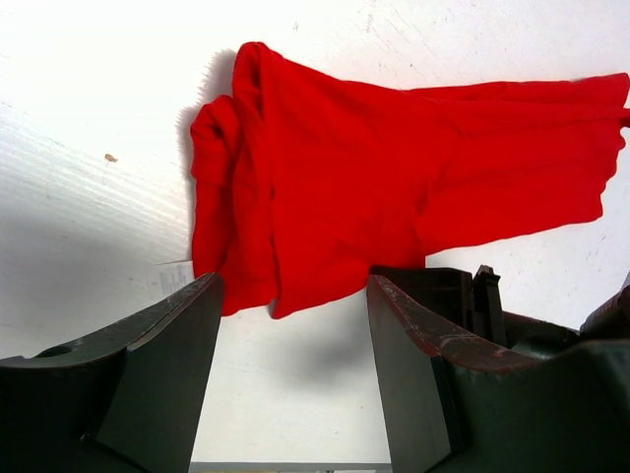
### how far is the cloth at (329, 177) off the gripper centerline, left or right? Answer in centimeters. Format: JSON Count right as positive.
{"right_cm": 2.0}

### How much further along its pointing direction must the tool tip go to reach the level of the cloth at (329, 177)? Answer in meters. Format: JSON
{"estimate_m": 0.134}

